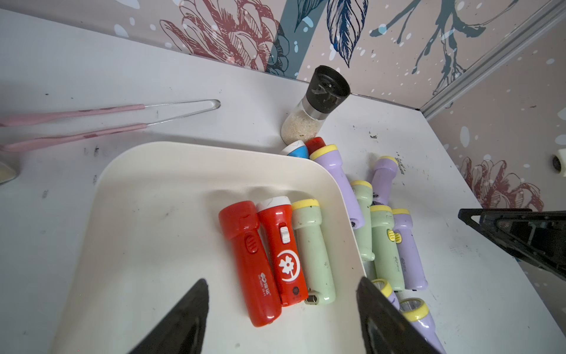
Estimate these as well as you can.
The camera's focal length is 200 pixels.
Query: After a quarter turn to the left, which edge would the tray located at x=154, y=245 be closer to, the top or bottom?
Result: Bottom
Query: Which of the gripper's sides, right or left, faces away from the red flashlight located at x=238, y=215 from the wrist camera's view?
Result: Right
